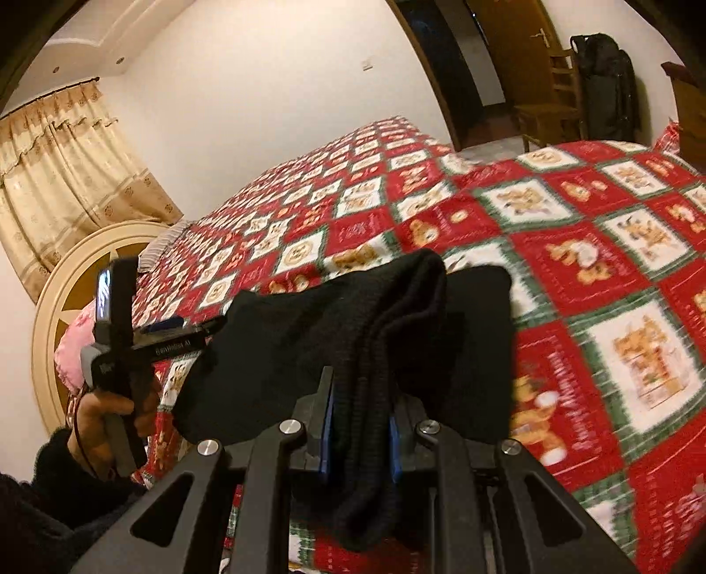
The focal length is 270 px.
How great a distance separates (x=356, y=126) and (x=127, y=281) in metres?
2.354

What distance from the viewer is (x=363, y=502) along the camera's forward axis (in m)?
0.077

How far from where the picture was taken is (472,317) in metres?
0.151

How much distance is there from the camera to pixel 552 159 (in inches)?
9.84

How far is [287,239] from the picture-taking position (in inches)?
17.97

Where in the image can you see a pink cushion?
(77, 348)

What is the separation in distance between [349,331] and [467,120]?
12.850ft

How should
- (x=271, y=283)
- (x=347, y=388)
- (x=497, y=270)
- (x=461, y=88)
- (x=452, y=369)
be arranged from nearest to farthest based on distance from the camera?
(x=347, y=388) → (x=452, y=369) → (x=497, y=270) → (x=271, y=283) → (x=461, y=88)

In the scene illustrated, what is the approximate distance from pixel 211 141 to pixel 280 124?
26.62 inches

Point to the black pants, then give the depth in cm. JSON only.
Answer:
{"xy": [353, 322], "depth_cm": 11.7}

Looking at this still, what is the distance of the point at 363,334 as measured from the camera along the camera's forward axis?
11.2 cm

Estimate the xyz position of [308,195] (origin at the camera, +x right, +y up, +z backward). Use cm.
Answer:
(-11.4, 26.0, -61.0)

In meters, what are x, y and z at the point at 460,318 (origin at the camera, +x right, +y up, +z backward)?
(0.062, -0.009, -0.152)

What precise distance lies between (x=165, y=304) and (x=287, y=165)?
3.404 ft

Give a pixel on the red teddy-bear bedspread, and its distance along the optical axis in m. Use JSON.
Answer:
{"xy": [573, 247], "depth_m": 0.160}

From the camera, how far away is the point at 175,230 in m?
1.582

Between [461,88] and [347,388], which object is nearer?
[347,388]

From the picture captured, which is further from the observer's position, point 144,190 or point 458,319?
point 144,190

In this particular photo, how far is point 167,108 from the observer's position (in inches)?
62.38

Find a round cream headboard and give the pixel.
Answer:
[66,283]

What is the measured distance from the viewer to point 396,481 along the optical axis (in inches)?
2.56
